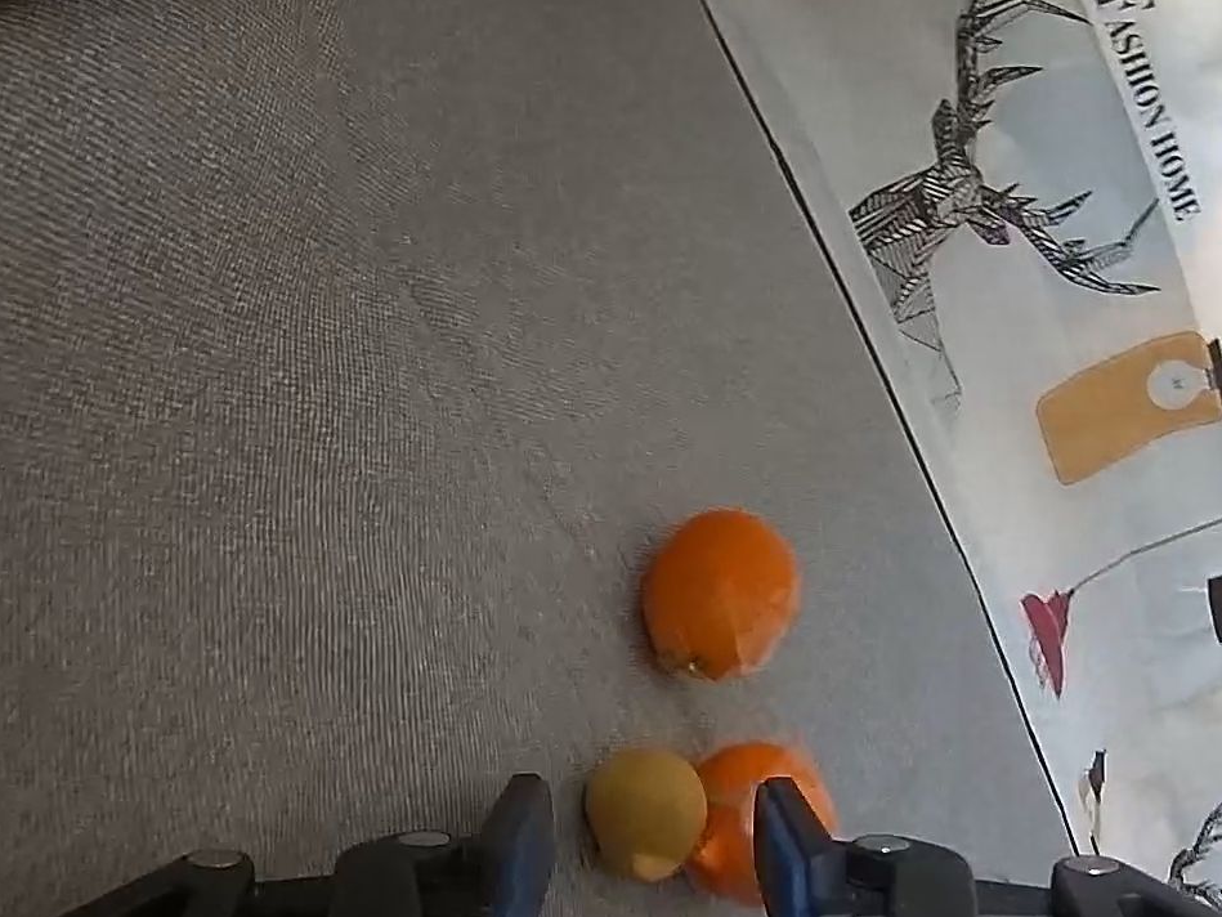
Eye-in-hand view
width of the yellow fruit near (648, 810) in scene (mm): 24
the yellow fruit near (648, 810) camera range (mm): 187
